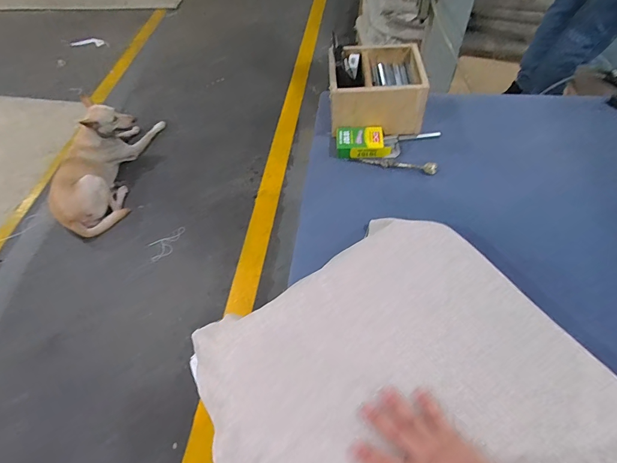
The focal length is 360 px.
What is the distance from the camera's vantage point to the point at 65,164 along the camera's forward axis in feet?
5.975

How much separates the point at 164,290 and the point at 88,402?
1.566 feet

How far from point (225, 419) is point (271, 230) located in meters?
1.221

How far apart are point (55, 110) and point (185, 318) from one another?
164.5 centimetres

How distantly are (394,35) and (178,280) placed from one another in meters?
1.736

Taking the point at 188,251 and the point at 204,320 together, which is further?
the point at 188,251

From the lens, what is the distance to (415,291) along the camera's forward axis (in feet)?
1.942

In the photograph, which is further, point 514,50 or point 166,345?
point 514,50

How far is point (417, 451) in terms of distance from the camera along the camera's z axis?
1.526 ft

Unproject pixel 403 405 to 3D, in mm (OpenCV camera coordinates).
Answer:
(132, 242, 504)

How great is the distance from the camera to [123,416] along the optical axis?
132.9cm

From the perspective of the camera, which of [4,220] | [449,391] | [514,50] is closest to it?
[449,391]

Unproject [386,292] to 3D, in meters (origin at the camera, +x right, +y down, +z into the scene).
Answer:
(0.129, 0.100, 0.596)

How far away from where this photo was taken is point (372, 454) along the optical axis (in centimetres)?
47.7

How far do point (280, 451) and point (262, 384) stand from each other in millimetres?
90

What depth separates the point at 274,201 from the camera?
181.2 centimetres

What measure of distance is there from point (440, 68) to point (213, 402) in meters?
1.303

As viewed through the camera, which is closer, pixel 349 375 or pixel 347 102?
pixel 349 375

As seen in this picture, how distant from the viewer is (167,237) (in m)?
1.707

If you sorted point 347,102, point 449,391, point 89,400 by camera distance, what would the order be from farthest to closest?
point 89,400
point 347,102
point 449,391

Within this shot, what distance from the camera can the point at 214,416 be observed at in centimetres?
56.2

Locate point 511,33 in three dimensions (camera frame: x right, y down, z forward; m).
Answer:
(1.175, -1.142, 2.088)

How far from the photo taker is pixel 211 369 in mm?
597
